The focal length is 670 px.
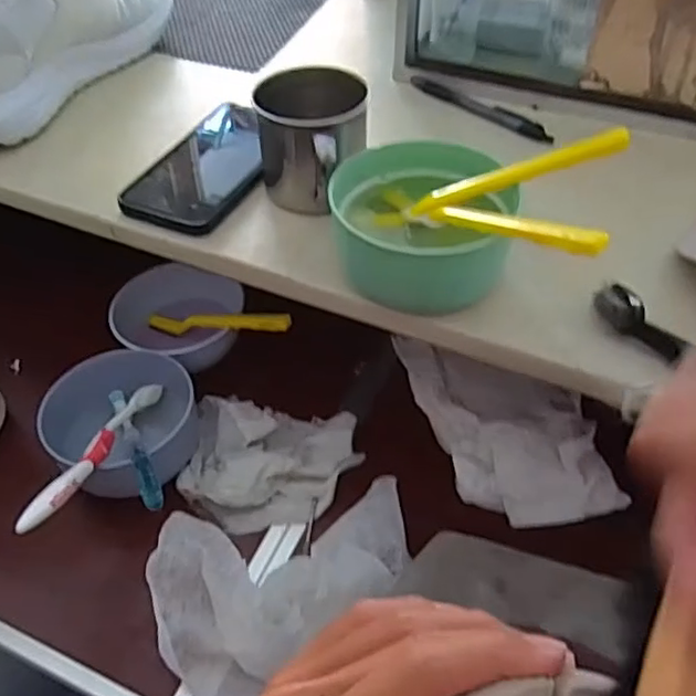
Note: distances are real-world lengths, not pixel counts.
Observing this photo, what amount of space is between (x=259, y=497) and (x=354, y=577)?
0.299ft

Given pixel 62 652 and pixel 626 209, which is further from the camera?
pixel 626 209

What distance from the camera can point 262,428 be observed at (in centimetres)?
51.5

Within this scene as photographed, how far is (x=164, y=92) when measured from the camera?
60.6 cm

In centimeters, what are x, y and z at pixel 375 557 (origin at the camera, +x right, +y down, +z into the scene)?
(1.8, 13.8, 44.4)

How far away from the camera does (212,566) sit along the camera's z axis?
16.23 inches

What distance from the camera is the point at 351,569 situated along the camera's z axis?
43.3cm

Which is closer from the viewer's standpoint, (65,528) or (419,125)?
(65,528)

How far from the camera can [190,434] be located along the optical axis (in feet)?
1.702

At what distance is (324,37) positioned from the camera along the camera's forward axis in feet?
2.162

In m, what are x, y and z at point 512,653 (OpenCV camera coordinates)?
(0.049, 0.092, 0.203)

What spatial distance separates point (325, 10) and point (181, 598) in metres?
0.585

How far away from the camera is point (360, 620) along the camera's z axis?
24.6 centimetres

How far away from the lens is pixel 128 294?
582mm

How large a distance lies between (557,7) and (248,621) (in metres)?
0.532

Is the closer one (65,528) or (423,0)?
(65,528)

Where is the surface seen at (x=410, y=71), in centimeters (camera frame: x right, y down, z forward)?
(5.4, -24.1, 59.2)

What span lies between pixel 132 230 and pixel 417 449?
0.265 meters

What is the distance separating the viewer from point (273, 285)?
0.442 m

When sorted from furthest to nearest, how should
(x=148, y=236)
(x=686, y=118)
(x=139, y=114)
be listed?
1. (x=139, y=114)
2. (x=686, y=118)
3. (x=148, y=236)

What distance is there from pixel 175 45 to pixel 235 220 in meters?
0.279

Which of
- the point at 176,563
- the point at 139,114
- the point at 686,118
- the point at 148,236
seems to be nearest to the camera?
the point at 176,563

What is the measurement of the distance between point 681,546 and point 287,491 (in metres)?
0.336
